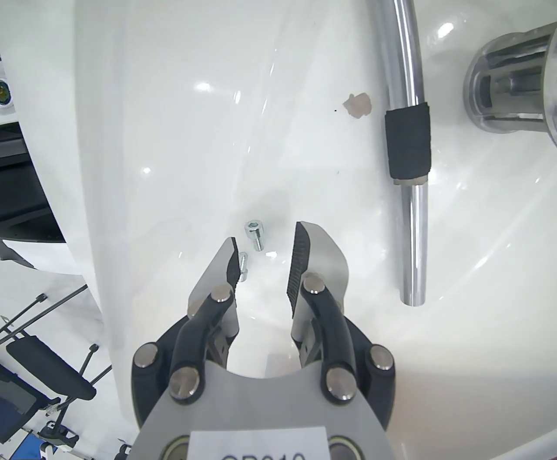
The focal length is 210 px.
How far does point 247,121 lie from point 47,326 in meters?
2.007

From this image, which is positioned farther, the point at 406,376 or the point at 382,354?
the point at 406,376

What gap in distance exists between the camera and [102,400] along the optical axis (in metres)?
1.751

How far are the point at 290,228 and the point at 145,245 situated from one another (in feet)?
0.410

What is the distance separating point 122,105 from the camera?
0.128 meters

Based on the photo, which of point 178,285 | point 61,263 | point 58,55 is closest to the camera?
point 58,55

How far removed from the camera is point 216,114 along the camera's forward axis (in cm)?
12.3

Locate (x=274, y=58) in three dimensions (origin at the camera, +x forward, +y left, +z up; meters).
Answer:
(0.106, -0.001, 0.087)

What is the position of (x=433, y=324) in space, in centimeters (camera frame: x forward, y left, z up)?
(16.7, -13.3, -8.4)

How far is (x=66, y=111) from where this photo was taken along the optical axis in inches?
5.31

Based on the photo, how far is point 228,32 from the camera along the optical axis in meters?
0.104

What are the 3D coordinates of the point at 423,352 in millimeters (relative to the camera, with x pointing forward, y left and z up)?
(184, -138, -117)

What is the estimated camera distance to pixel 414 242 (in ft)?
0.420

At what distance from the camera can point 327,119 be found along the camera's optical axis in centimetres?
11.7

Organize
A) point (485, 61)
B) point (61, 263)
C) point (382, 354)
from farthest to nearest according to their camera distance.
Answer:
point (61, 263)
point (485, 61)
point (382, 354)

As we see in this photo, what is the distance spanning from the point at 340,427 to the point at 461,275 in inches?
6.15

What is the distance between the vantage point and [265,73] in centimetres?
11.0

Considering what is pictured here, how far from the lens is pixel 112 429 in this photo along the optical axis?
203.2 cm

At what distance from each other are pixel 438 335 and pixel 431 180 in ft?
0.463

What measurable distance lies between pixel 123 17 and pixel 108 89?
1.66 inches

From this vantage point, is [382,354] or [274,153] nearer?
[382,354]

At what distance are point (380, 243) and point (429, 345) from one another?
12.1cm

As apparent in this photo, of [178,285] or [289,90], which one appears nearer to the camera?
[289,90]
